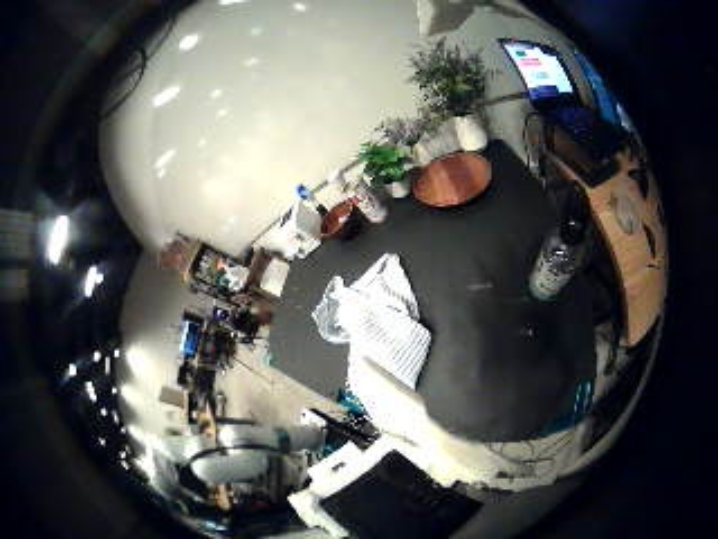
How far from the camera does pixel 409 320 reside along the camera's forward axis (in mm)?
332

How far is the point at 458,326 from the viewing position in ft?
1.02

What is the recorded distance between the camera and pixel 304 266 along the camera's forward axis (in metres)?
0.86

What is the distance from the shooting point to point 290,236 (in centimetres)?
75.8

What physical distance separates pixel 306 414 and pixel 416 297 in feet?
1.95

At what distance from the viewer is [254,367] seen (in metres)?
2.24

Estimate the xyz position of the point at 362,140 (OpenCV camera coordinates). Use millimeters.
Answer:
(20, -547, 626)

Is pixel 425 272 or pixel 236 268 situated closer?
pixel 425 272

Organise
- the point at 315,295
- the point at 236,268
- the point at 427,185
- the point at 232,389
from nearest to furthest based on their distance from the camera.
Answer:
the point at 427,185 < the point at 315,295 < the point at 236,268 < the point at 232,389

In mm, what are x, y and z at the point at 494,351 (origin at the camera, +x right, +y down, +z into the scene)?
(259, 160, 241)

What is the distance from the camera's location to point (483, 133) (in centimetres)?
37.8

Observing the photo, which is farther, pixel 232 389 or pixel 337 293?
pixel 232 389

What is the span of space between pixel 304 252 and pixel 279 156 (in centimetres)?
53.0

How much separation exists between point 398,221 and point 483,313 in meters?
0.40

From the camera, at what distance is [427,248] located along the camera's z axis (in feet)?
1.47

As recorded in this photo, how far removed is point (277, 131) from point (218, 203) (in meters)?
0.88

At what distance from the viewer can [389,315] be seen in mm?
359

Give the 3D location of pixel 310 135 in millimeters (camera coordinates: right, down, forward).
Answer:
(-212, -591, 628)

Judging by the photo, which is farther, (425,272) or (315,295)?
(315,295)

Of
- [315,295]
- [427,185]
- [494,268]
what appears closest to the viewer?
[494,268]

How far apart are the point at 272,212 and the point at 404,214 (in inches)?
38.39

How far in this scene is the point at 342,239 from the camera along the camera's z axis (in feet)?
2.44

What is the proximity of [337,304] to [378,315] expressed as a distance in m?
0.20
